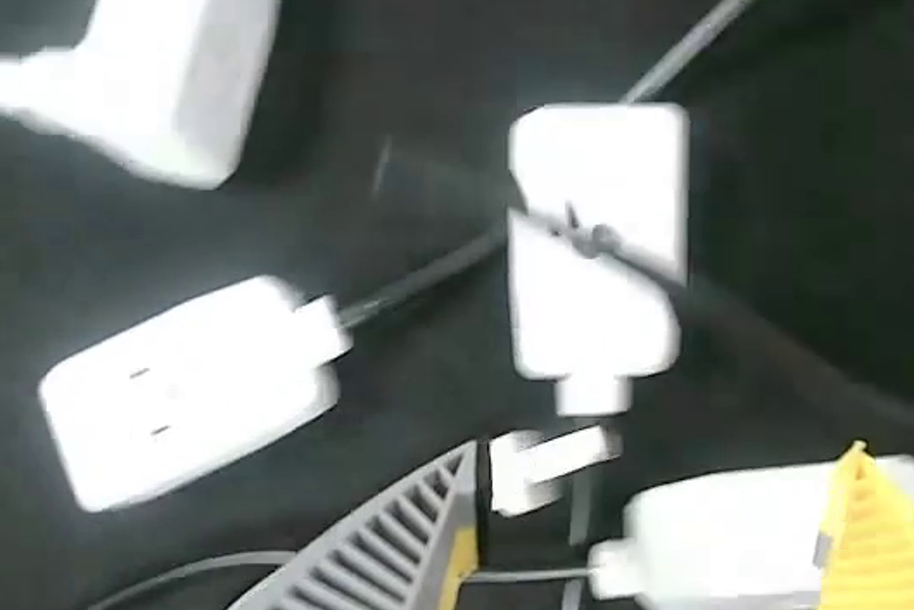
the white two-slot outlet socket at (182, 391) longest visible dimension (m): 0.057
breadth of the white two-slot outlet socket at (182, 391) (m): 0.031
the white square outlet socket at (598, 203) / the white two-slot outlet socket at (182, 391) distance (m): 0.084
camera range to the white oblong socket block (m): 0.134
